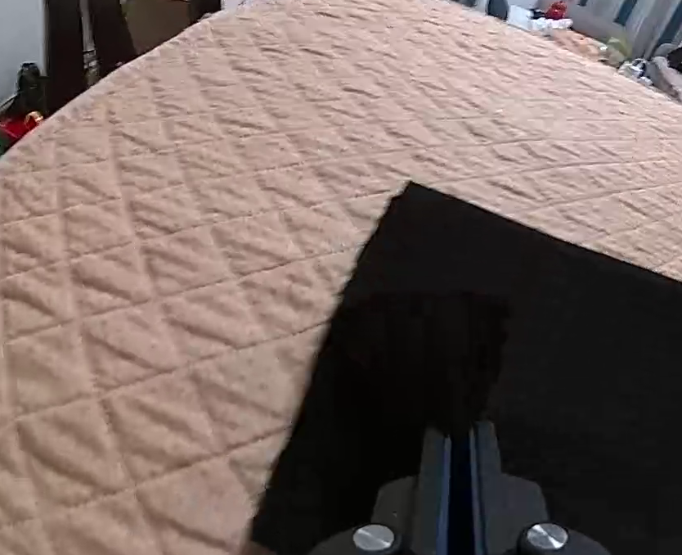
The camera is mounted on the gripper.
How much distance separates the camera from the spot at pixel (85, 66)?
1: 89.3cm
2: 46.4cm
2
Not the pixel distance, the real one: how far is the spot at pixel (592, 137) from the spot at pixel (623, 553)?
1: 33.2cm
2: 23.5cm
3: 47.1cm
1
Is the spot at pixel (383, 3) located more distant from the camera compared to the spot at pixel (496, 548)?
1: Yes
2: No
1
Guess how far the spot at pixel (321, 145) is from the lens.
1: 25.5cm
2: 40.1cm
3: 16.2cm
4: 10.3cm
1
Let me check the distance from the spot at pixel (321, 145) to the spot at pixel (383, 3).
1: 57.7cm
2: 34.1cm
2
